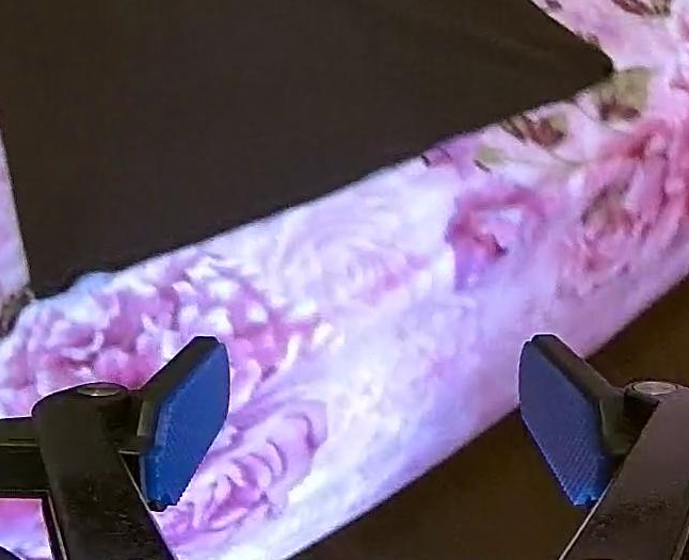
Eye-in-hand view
Operator: Depth estimate for point (7,51), please.
Robot: approx. 62.8 centimeters
Operator: Estimate depth: point (365,70).
Robot: approx. 63.1 centimeters
Operator: So how far away from us is point (71,349) in this picture?
Robot: approx. 50.2 centimeters
Operator: Tell me the distance between the camera and point (323,468).
Robot: approx. 65.7 centimeters
Operator: What is the distance between the camera and point (59,82)?
Robot: approx. 61.2 centimeters
